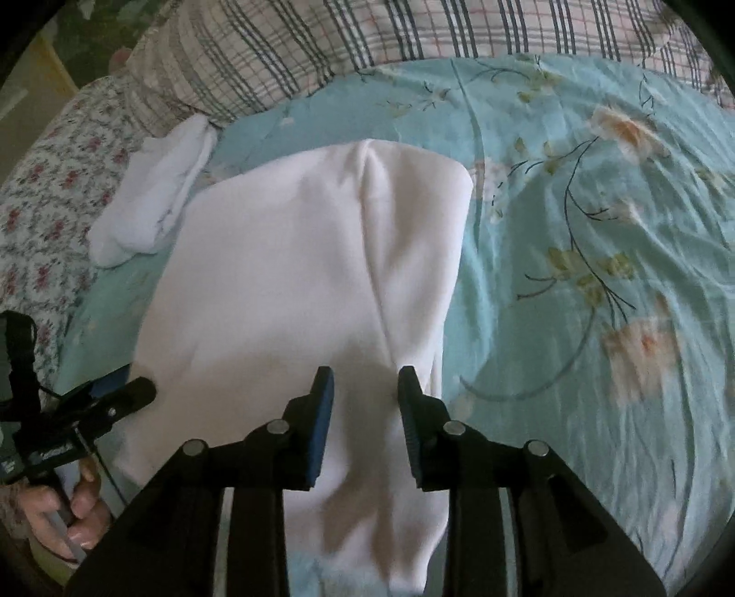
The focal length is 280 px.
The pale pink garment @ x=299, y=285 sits 0.17 m from the camera.
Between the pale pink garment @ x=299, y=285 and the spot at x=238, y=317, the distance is 0.04 m.
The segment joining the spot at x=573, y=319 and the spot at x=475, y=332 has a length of 0.06 m.
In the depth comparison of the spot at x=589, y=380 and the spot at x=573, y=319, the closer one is the spot at x=589, y=380.
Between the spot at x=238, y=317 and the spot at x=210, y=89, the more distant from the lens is the spot at x=210, y=89.
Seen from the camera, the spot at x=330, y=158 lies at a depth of 0.21 m.
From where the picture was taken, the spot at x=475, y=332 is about 0.16 m away.
